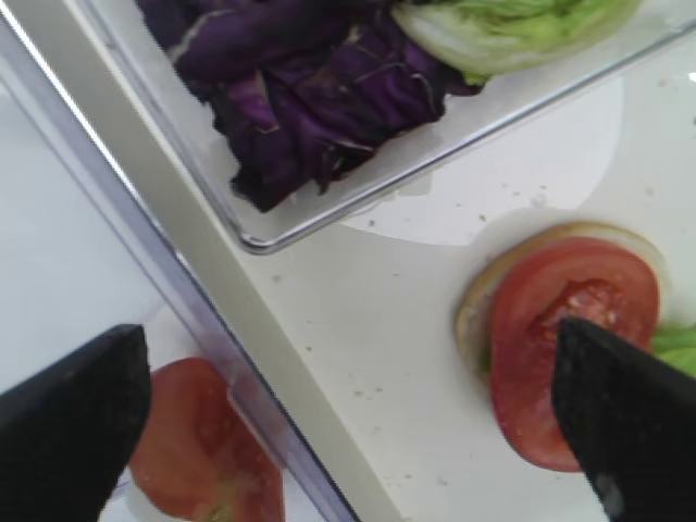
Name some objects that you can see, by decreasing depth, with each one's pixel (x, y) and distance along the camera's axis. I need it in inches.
round bread slice: [472, 322], 8.4 in
clear plastic tray: [83, 258], 8.2 in
clear plastic tray: [509, 100], 7.7 in
red tomato slice: [603, 283], 7.7 in
red tomato slice: [195, 457], 7.2 in
purple cabbage: [300, 91], 7.1 in
green lettuce: [482, 37], 6.8 in

